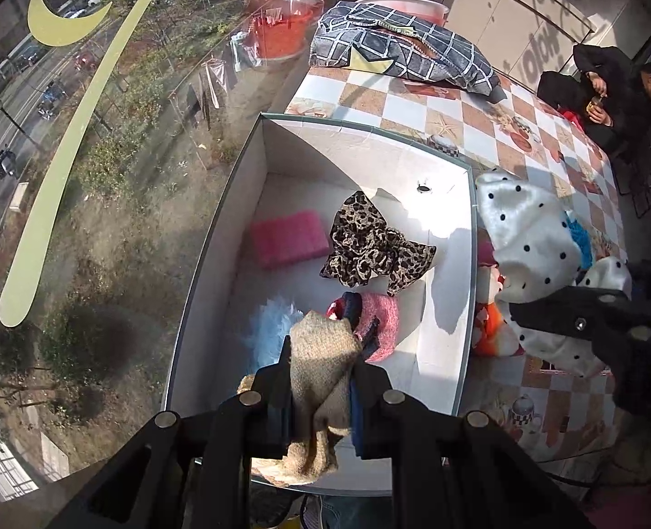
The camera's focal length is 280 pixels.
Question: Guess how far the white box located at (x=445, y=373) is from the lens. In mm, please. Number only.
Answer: 201

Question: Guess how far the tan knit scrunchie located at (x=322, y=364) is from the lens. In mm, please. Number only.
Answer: 89

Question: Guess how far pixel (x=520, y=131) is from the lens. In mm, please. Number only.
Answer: 397

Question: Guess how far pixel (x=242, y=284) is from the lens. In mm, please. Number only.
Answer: 274

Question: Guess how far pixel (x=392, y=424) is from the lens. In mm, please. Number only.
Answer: 70

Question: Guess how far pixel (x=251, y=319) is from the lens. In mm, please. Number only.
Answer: 233

